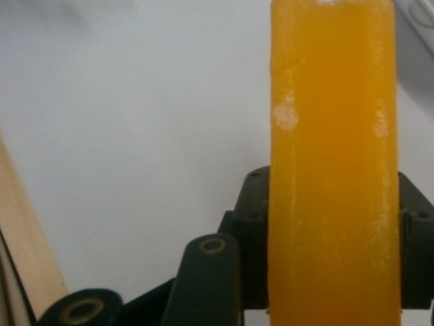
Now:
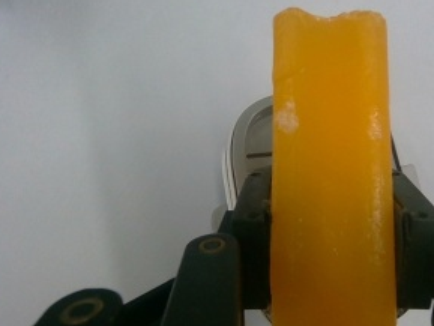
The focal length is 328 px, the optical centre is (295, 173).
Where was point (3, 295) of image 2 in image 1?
[230, 165]
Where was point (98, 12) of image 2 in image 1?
out of view
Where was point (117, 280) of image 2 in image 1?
hidden
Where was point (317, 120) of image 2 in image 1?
moved
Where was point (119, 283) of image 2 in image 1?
hidden
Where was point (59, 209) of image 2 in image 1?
[245, 88]
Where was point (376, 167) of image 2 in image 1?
moved
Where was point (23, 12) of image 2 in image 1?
out of view
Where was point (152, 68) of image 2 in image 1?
out of view
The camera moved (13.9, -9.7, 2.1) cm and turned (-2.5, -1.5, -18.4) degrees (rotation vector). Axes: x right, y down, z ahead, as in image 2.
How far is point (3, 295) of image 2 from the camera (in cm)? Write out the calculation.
In image 1: (230, 165)
Lens distortion: small
Corrected for the turn = (230, 165) rotated by (2.5, 1.5, 18.4) degrees = (247, 132)
Parallax in x = 247 - 3 = 244 px
Pixels from centre = 247 - 295 = -48 px
Depth = (focal length × move right - pixels from centre × move ahead) / parallax = (328 × 13.9 - (-48) × 2.1) / 244 = (4559.2 - (-100.8)) / 244 = 4660 / 244 = 19.1 cm
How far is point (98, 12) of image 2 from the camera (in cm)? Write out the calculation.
In image 1: out of view, so can't triangulate
Depth ≈ 22.6 cm
